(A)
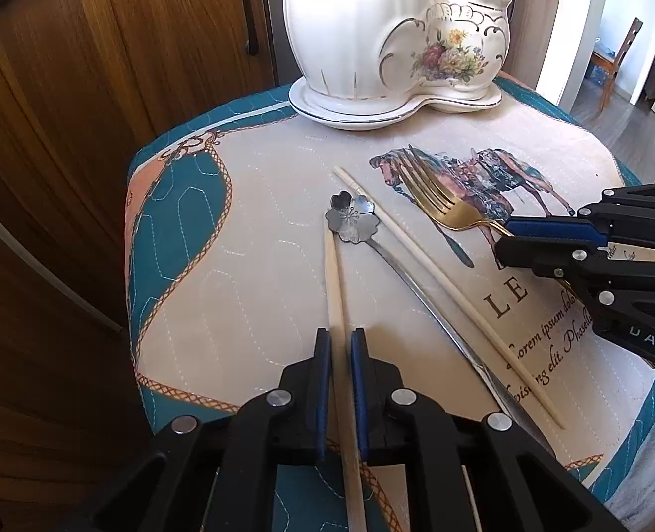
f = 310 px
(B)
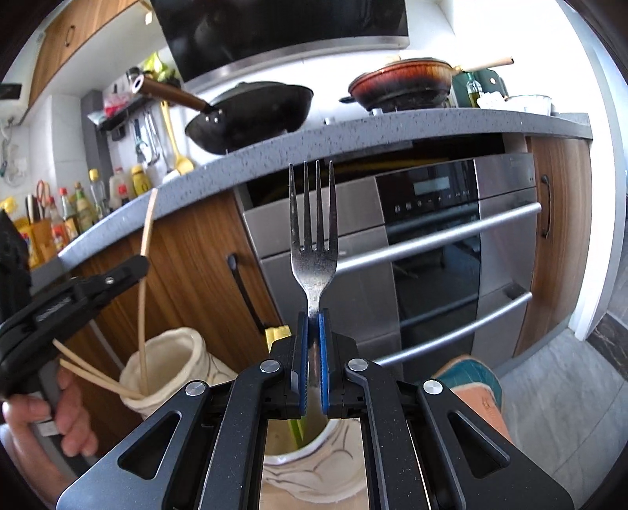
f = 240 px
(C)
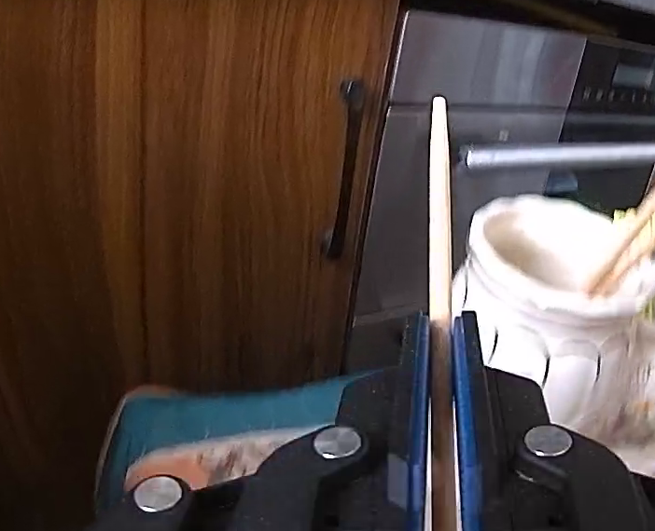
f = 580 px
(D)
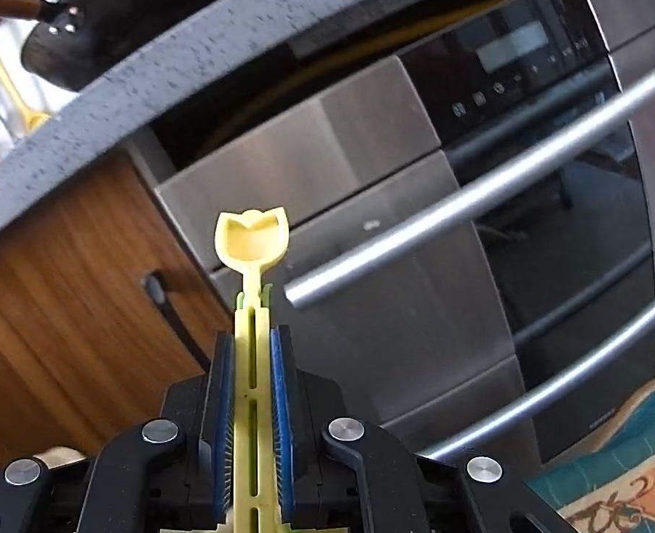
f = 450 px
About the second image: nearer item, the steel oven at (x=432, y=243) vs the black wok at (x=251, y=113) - the steel oven
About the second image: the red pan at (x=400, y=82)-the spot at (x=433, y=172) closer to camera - the spot at (x=433, y=172)
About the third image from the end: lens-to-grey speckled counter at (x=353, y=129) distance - 28 cm
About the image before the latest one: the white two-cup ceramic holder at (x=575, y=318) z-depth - 20 cm
